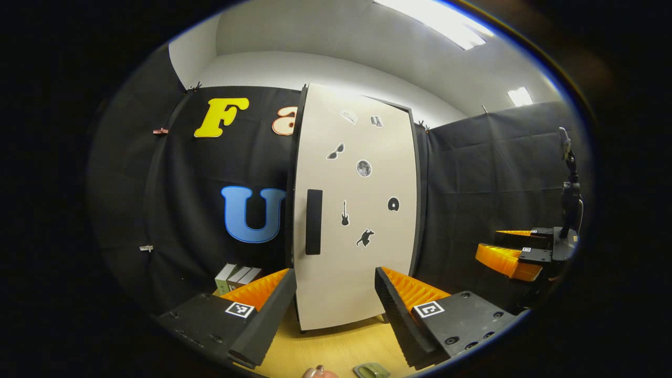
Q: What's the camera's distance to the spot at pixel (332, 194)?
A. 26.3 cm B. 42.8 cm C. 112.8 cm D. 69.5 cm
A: B
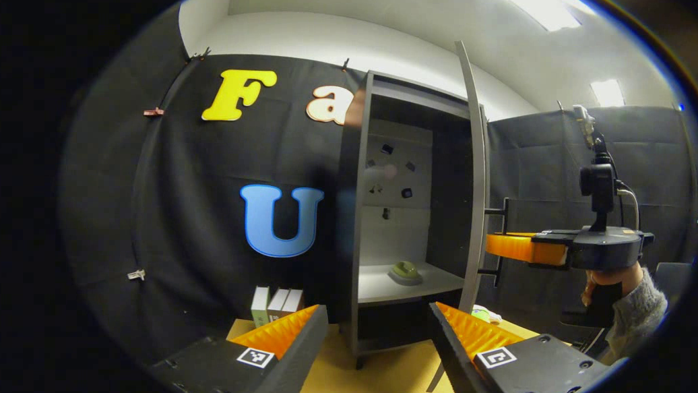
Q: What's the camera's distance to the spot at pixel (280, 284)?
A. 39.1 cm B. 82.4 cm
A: B
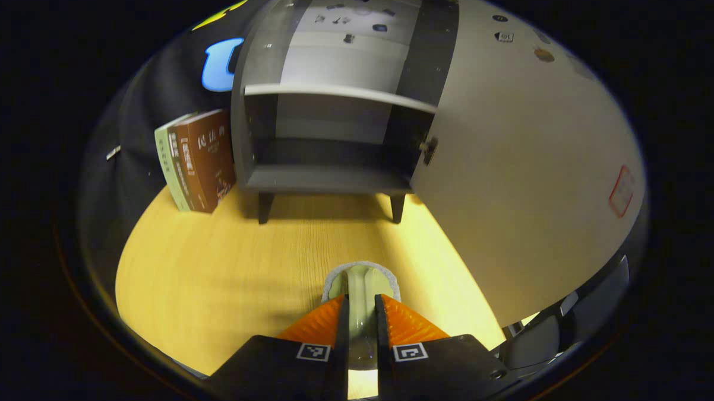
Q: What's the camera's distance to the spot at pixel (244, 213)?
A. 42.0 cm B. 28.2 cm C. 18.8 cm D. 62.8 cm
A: A
